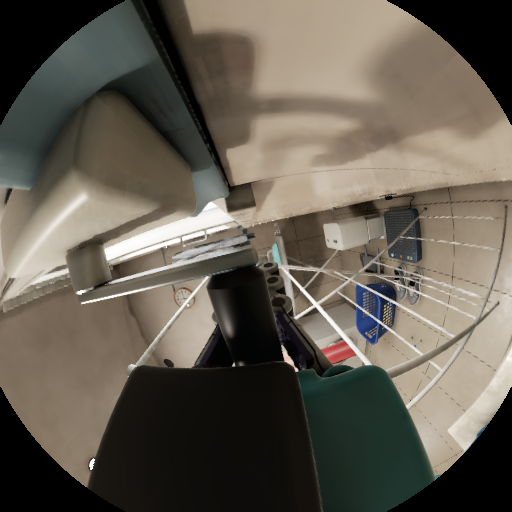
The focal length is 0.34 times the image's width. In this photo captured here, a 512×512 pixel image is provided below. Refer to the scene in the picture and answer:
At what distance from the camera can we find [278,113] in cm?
6.5

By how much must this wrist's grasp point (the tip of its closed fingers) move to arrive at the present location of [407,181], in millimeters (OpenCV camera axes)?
(428, -227, 173)

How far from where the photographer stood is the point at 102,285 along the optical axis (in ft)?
0.187

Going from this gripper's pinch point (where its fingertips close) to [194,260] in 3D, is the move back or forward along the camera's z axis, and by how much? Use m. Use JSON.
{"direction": "back", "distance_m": 0.090}

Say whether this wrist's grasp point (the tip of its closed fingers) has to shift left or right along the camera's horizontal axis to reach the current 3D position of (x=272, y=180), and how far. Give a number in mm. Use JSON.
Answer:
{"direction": "right", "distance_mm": 22}

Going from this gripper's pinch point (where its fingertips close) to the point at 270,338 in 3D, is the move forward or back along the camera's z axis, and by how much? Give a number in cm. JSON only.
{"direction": "back", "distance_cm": 9.0}

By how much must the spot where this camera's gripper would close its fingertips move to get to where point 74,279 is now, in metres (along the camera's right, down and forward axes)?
(-0.082, -0.007, -0.101)

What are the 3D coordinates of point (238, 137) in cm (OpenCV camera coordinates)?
(-1.0, -6.8, 8.3)

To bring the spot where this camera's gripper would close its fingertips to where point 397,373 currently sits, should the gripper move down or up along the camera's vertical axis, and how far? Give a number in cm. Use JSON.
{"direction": "down", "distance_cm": 11.1}

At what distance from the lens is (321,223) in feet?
6.900

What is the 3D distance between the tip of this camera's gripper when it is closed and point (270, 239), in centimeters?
197.5

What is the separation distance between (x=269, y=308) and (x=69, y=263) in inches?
3.65

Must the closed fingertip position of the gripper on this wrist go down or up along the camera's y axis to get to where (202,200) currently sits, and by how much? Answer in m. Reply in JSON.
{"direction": "up", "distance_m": 0.074}

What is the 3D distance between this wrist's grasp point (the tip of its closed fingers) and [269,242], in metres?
1.975

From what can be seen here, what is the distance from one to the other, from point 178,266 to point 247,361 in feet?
0.141

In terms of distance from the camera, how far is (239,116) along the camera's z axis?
0.206ft

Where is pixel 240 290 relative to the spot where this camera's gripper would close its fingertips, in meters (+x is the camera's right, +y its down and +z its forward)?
(-0.003, -0.007, -0.096)

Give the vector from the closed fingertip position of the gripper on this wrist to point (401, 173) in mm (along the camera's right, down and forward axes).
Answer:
(285, -179, 77)

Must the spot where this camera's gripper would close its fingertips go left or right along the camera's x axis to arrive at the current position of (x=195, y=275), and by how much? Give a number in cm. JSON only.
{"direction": "left", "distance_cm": 1.8}
